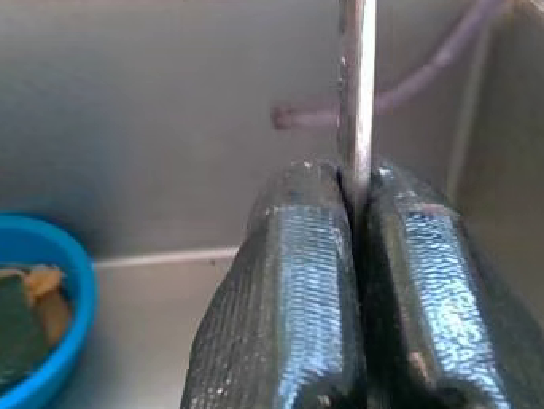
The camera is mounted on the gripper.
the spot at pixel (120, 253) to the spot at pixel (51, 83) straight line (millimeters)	147
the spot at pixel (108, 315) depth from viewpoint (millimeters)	461
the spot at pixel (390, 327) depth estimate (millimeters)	65
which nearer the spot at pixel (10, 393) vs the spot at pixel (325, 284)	spot at pixel (325, 284)
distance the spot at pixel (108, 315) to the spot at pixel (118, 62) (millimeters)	181
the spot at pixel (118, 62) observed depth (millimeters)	385
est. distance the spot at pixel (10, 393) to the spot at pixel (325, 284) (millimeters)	348
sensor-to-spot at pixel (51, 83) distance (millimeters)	388
